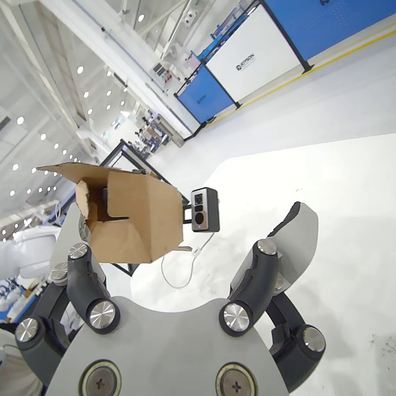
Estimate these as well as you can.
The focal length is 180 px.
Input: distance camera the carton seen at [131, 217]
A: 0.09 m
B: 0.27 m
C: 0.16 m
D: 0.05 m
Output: C
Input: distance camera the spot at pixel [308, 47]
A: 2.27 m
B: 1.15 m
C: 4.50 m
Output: A
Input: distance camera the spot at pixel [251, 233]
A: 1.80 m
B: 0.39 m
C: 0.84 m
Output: B
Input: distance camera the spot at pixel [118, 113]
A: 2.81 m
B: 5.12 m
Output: B
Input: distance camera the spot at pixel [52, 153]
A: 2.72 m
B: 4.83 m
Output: B
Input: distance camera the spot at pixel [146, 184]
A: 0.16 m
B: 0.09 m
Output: A
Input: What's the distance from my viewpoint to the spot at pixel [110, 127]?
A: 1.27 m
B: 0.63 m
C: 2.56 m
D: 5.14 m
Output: D
